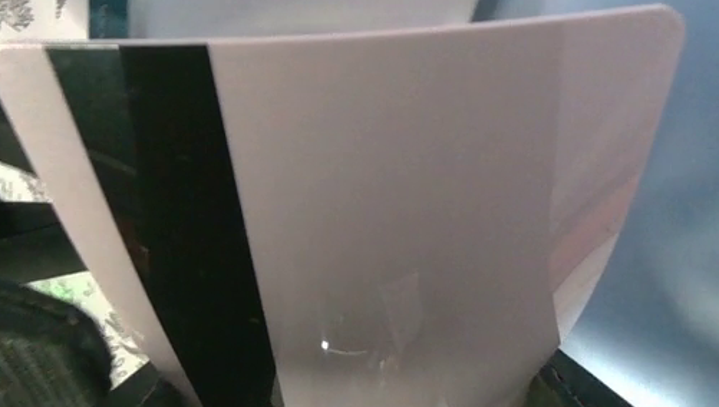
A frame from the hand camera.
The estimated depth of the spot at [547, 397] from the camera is 0.08 meters.
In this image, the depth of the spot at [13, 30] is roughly 0.22 meters.
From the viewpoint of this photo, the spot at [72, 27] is 0.20 meters away.
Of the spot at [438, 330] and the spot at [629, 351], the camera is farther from the spot at [629, 351].
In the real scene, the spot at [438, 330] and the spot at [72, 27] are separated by 0.18 meters, point to point.
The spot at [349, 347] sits 0.07 meters from the camera.
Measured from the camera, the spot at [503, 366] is 0.08 meters away.
